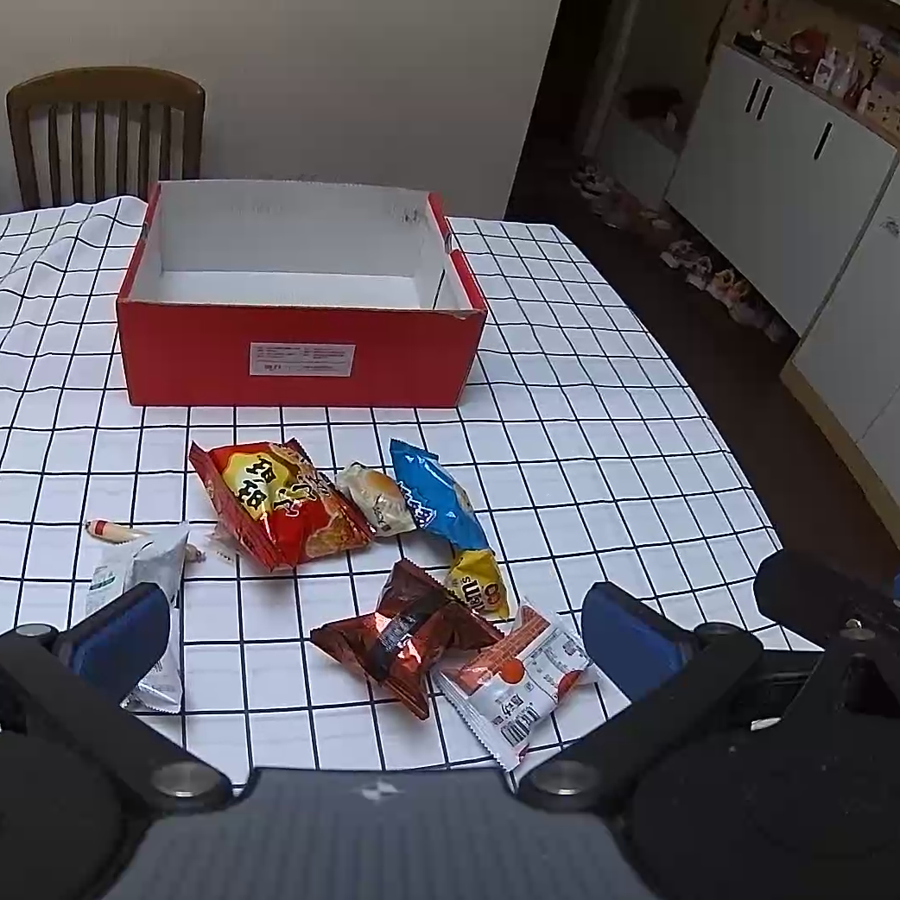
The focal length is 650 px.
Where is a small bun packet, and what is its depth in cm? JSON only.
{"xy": [380, 498], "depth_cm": 44.9}
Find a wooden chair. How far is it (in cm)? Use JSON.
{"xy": [108, 136], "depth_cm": 121.6}
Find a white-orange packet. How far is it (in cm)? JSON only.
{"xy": [518, 680], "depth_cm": 37.0}
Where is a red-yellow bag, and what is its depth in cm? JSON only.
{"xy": [281, 503], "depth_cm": 41.6}
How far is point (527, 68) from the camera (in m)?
1.33
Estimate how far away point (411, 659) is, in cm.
34.8
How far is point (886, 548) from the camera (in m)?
1.56
